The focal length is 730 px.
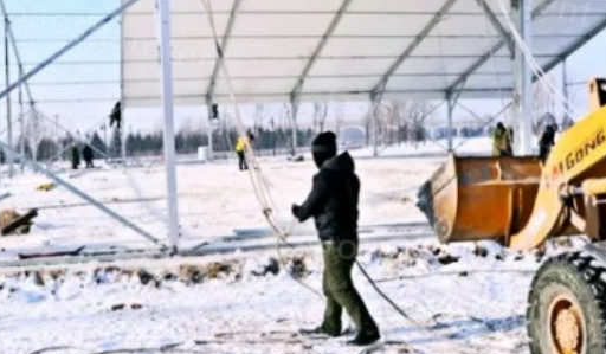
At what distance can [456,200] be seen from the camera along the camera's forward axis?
500cm

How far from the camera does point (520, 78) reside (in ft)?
30.7

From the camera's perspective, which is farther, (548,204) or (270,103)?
(270,103)

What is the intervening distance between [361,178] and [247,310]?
12145 mm

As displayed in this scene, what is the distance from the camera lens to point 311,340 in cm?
551

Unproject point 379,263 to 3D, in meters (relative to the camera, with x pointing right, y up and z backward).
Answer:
(0.84, -0.95, -7.97)

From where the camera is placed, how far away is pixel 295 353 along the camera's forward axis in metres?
5.18

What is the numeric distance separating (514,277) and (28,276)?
4.93 m

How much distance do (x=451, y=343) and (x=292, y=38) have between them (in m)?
11.2

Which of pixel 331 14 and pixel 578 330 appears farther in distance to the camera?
pixel 331 14

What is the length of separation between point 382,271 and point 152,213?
532cm

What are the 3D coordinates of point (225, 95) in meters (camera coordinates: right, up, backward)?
(-2.48, 2.61, -23.21)

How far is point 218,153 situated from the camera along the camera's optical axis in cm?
4091

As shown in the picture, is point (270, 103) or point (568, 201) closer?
point (568, 201)

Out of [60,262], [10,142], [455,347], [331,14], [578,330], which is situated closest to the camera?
[578,330]

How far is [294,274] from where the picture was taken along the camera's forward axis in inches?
305

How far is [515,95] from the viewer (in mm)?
9556

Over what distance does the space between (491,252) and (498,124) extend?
942 centimetres

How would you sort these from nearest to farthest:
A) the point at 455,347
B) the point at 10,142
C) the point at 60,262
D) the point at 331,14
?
the point at 455,347 < the point at 60,262 < the point at 331,14 < the point at 10,142

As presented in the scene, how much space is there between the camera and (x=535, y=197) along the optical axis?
5.02 m

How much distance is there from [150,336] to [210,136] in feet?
75.2

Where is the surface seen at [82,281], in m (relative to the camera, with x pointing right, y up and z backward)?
(-2.23, -1.05, -7.30)

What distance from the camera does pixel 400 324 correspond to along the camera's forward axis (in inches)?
235
